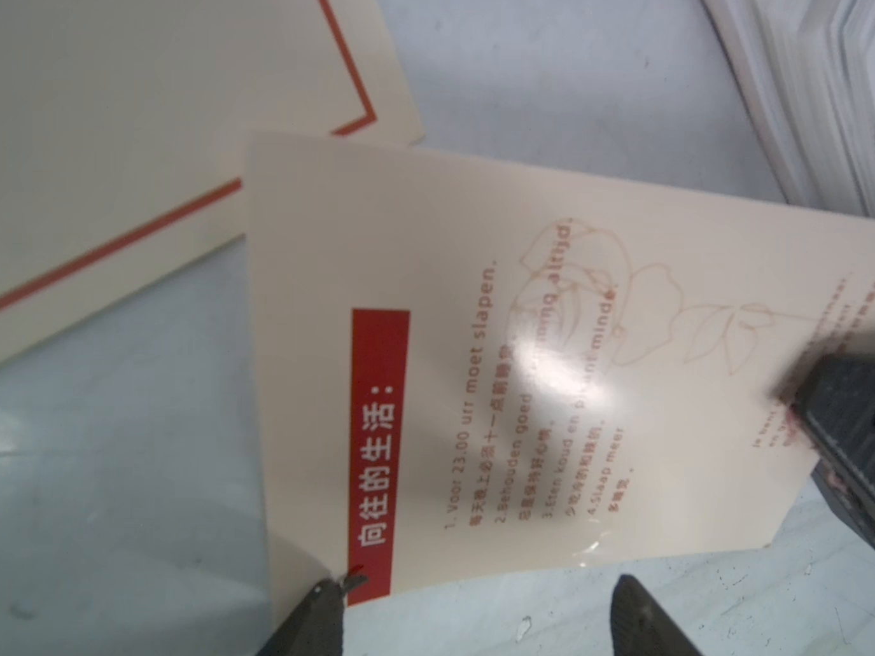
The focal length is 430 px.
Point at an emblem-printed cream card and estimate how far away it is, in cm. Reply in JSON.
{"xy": [535, 345], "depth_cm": 8.8}
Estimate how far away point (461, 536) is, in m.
0.103
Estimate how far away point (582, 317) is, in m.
0.088
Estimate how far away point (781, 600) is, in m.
0.246
